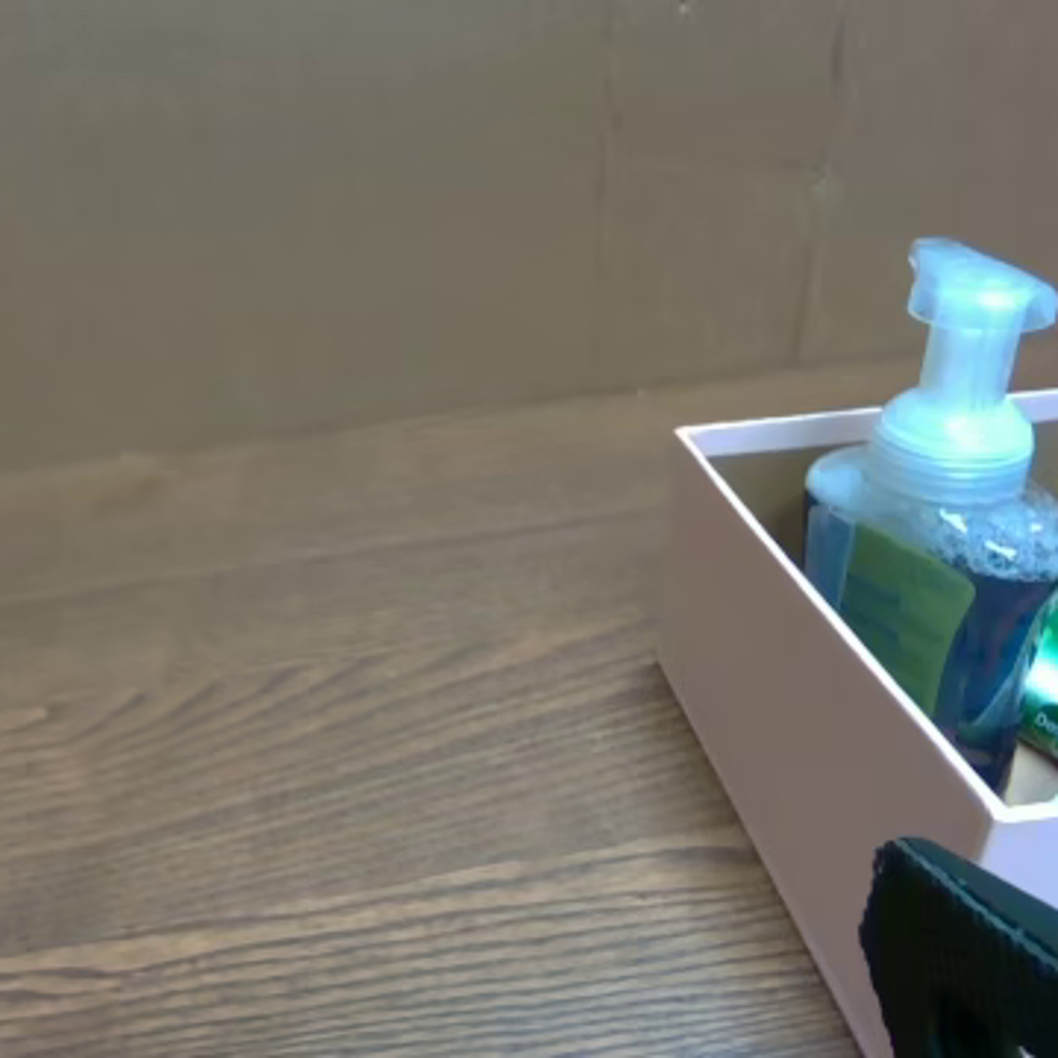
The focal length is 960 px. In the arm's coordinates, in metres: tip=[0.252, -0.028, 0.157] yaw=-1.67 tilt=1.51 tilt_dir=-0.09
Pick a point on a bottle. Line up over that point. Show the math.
Bottle: pixel (941, 559)
Spot straight below the gripper: below the image
Gap right in the image ~ 0.149 m
Gap up in the image ~ 0.167 m
Image right, in the arm's axes = (cos(yaw), sin(yaw)) = (cos(-1.67), sin(-1.67)) = (-0.099, -0.995)
Image up, in the arm's axes = (-sin(yaw), cos(yaw)) = (0.995, -0.099)
Move = gap right * image right + gap up * image up = 0.149 * (-0.099, -0.995) + 0.167 * (0.995, -0.099) = (0.151, -0.165) m
Goal = tip + move = (0.252, -0.028) + (0.151, -0.165) = (0.403, -0.193) m
Length of the move = sqrt(0.151**2 + (-0.165)**2) = 0.224 m
Lined up before moving (within 0.02 m)? 0.224 >= 0.02, so no
